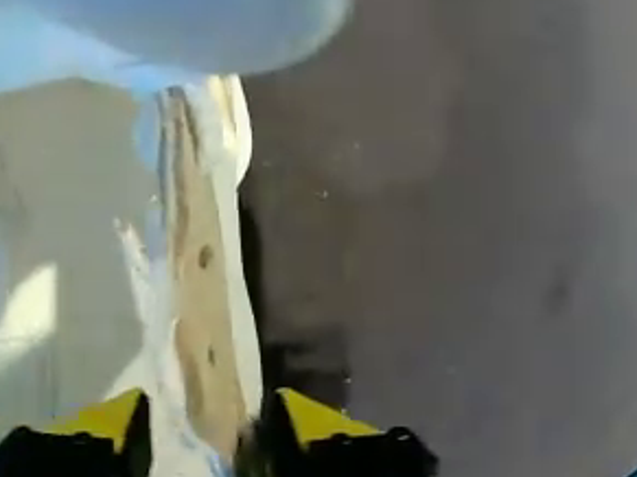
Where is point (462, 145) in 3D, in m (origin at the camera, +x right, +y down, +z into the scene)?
(0.065, -0.040, 0.195)

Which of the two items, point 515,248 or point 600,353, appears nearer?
point 515,248

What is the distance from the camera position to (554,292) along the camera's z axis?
21.9 cm

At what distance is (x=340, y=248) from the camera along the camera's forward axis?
178 mm

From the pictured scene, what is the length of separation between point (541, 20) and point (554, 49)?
0.017 metres

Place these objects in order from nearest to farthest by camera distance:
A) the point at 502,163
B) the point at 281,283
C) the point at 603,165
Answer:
the point at 281,283, the point at 502,163, the point at 603,165

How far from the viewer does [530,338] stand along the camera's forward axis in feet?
0.706

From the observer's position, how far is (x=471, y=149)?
197 millimetres

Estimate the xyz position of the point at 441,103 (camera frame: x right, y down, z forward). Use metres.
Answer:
(0.055, -0.057, 0.191)

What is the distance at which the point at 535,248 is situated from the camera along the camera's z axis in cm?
21.3

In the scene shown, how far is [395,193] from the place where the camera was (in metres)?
0.185

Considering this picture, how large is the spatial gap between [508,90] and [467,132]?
0.122 ft

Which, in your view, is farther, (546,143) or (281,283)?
(546,143)

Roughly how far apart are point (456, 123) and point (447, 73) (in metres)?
0.023

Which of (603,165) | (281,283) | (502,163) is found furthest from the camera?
(603,165)

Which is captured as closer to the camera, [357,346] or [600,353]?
[357,346]

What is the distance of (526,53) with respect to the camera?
209 millimetres

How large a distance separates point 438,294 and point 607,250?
128mm

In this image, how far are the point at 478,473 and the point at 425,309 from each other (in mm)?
104

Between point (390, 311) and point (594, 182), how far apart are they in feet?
0.486

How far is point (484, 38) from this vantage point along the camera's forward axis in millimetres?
199

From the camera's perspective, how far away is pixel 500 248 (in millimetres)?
205

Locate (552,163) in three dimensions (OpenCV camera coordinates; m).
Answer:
(0.123, -0.037, 0.215)
